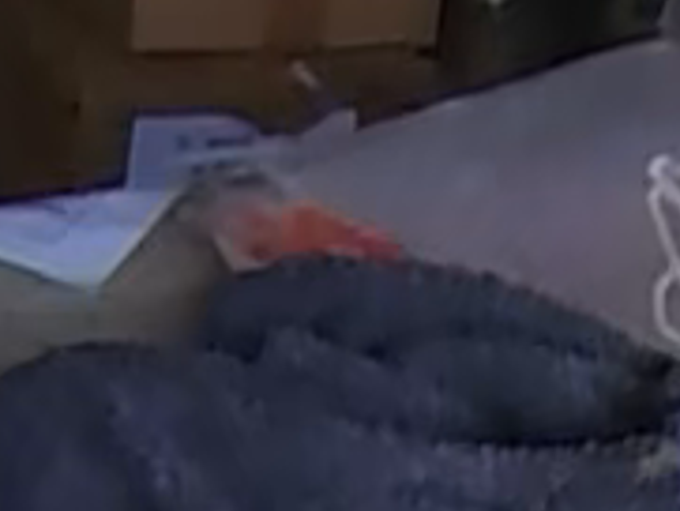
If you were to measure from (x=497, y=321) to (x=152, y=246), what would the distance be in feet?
0.352

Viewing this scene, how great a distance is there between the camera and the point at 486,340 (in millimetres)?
475

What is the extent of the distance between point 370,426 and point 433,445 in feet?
0.047

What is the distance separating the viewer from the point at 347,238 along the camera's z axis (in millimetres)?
518

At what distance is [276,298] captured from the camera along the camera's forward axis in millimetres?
492

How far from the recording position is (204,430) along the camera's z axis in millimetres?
433

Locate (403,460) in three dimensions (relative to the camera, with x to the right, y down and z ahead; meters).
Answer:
(0.013, 0.041, 0.428)

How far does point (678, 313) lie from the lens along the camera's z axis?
0.486 m

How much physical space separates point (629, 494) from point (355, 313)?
8.8cm

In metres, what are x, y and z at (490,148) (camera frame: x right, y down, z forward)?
(0.040, -0.028, 0.564)

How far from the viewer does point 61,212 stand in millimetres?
551

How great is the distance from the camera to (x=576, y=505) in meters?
0.424

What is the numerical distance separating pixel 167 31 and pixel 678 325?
122.1 cm

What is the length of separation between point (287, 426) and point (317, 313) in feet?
0.179

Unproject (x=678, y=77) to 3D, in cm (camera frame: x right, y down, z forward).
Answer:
(9.8, -5.2, 62.6)

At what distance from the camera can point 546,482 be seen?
16.89 inches

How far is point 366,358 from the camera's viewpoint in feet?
1.556
